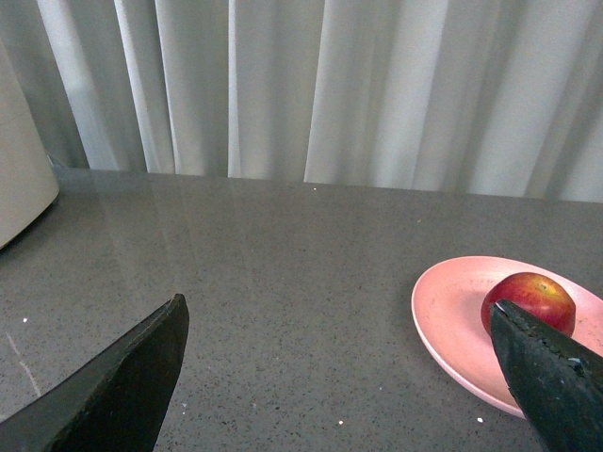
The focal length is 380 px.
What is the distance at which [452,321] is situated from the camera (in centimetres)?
42.3

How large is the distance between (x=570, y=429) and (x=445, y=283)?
41.6 cm

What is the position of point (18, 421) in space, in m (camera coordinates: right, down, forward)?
(-0.045, 0.030, 0.060)

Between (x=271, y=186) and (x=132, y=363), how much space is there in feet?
2.260

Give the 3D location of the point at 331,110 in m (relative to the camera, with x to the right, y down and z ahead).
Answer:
(0.052, -0.211, 0.654)

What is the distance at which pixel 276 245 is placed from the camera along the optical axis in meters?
0.564

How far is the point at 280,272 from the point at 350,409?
214 mm

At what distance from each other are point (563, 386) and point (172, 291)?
45.2cm

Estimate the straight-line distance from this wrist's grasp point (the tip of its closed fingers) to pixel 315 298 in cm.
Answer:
36.3

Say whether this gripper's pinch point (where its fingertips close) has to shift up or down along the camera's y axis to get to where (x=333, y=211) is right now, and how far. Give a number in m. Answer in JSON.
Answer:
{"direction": "up", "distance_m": 0.057}

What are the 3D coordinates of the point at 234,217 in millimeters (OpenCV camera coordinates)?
(-113, -23, 638)

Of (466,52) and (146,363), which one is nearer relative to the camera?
(146,363)

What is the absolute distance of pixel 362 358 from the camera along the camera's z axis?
0.381 m

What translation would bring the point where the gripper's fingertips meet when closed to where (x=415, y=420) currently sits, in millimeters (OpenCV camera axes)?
(90, 142, 221)

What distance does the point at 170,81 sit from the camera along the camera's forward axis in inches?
25.59

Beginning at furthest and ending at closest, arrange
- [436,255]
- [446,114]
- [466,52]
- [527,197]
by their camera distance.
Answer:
[527,197] → [446,114] → [466,52] → [436,255]

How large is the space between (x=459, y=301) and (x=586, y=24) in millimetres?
459

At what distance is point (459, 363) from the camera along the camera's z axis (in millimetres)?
373

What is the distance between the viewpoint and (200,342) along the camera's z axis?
1.308ft

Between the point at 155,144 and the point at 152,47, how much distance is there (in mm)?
179

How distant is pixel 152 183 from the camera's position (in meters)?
0.767

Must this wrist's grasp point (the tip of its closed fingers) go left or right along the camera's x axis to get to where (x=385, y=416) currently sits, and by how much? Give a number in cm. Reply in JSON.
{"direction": "right", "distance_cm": 6.5}

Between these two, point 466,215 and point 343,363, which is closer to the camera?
point 343,363

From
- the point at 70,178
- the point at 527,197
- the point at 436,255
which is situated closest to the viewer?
the point at 436,255

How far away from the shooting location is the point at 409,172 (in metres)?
0.707

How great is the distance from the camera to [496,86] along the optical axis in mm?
629

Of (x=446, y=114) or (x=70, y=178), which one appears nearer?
(x=446, y=114)
